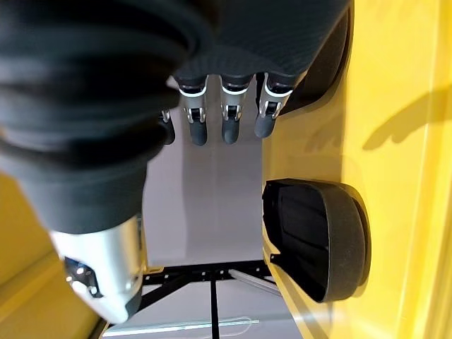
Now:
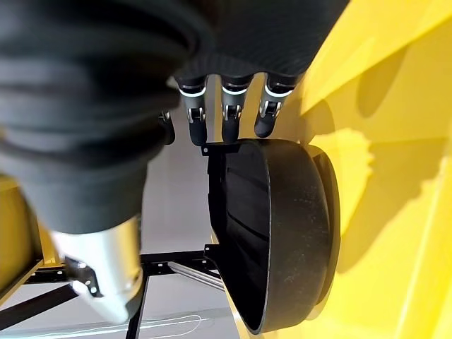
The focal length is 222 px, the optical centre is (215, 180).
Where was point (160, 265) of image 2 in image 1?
[222, 272]
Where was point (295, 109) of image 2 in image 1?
[338, 161]
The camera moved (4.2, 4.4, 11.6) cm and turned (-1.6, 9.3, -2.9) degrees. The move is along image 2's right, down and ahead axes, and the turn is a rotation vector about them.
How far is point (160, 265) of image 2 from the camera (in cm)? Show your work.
In image 1: (222, 272)
Lens distortion: small
Without the rotation = (222, 272) rotated by (1.6, -9.3, 2.9) degrees = (181, 265)
Parallax in x = 181 - 160 = 21 px
Pixels from centre = 181 - 215 = -34 px
Depth = (focal length × move right - pixels from centre × move ahead) / parallax = (222 × 4.2 - (-34) × 11.6) / 21 = (932.4 - (-394.4)) / 21 = 1326.8 / 21 = 63.2 cm
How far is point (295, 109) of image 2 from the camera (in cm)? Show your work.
In image 1: (338, 161)
Lens distortion: small
Without the rotation = (338, 161) rotated by (1.6, -9.3, 2.9) degrees = (296, 161)
Parallax in y = 161 - 109 = 52 px
Pixels from centre = 161 - 180 = -19 px
Depth = (focal length × move down - pixels from centre × move ahead) / parallax = (222 × 4.4 - (-19) × 11.6) / 52 = (976.8 - (-220.4)) / 52 = 1197.2 / 52 = 23.0 cm
